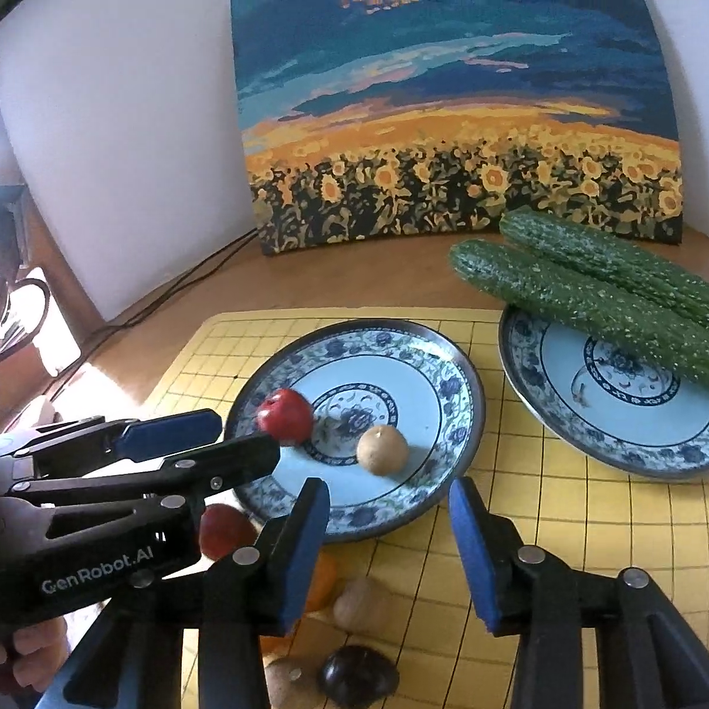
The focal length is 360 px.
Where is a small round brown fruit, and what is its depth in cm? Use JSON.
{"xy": [382, 451], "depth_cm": 16.0}
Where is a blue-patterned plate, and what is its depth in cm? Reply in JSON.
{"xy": [362, 374], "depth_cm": 22.1}
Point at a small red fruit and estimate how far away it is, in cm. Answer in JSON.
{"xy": [284, 414], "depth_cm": 18.0}
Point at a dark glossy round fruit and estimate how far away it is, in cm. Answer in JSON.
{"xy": [356, 676], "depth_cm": 9.8}
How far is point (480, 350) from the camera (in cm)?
22.1
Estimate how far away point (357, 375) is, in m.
0.221
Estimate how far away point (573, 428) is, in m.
0.159
